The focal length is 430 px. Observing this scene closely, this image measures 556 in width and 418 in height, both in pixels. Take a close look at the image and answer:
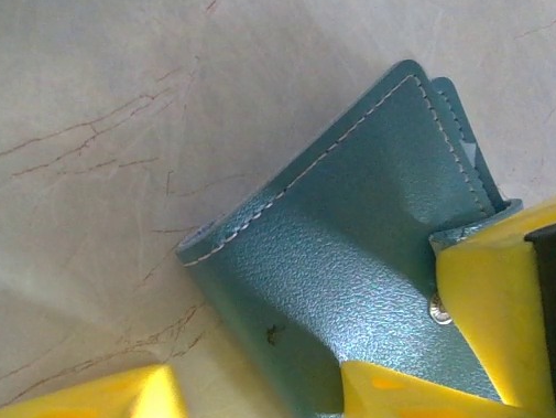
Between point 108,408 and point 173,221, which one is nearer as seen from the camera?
point 108,408

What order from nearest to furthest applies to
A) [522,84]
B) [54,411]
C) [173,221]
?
[54,411]
[173,221]
[522,84]

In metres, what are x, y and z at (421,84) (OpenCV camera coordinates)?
(0.034, -0.030, 0.106)

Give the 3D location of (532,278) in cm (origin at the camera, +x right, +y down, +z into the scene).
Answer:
(3.8, 1.0, 6.7)

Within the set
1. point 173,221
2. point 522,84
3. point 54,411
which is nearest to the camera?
point 54,411

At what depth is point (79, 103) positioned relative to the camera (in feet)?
0.259

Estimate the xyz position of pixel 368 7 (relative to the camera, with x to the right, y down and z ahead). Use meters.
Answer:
(0.023, -0.051, 0.112)

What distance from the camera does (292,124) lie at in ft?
0.333

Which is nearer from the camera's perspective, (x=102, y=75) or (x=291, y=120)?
(x=102, y=75)

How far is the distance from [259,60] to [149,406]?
7.4cm

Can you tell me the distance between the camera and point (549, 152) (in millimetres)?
150

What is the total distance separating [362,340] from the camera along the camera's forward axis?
0.329 ft

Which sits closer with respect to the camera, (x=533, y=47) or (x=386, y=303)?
(x=386, y=303)

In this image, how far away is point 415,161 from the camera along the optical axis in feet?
0.343

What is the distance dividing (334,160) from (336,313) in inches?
1.34

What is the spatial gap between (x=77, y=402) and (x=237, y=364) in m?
0.037

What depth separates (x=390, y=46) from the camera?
11.5cm

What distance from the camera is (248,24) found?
0.313 feet

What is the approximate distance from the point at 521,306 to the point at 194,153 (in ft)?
0.214

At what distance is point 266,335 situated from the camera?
0.298ft

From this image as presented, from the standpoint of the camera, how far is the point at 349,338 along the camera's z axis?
99mm

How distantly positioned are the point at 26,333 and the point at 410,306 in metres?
0.084

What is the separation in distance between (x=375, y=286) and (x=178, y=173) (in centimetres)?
5.2
